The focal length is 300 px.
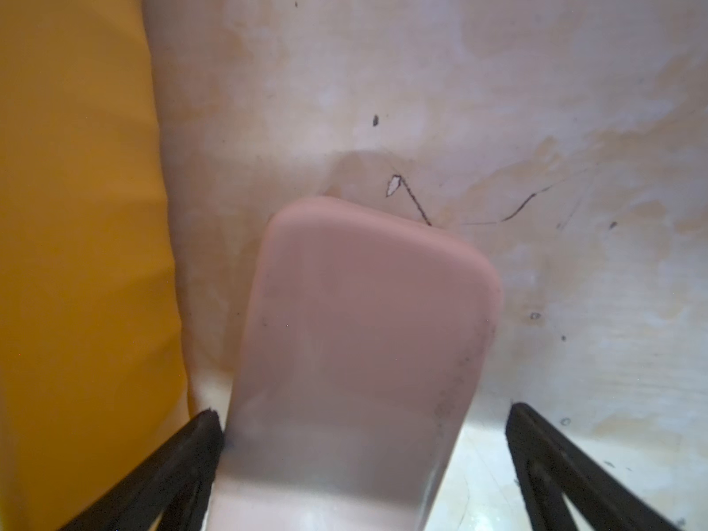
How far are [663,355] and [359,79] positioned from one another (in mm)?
134

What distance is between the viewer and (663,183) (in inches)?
3.45

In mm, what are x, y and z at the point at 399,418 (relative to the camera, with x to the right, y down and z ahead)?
(13, 42, 87)

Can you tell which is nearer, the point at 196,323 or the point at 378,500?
the point at 378,500

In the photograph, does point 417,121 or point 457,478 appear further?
point 457,478

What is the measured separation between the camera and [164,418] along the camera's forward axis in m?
0.10

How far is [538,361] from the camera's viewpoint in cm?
10.4

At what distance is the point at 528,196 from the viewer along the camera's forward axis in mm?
95

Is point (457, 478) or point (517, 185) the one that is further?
point (457, 478)

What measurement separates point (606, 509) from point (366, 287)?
6.4 centimetres

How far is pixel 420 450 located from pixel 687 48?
0.442 feet

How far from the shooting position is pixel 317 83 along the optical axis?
0.10 metres

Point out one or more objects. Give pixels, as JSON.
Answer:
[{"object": "shallow yellow-orange plastic tray", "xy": [56, 229]}]

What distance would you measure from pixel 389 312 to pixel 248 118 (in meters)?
0.08

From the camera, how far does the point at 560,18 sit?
0.280 feet

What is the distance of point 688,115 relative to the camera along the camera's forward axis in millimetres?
84

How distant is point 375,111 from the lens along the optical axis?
98 millimetres

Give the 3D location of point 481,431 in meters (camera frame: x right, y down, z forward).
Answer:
(0.049, 0.059, 0.112)
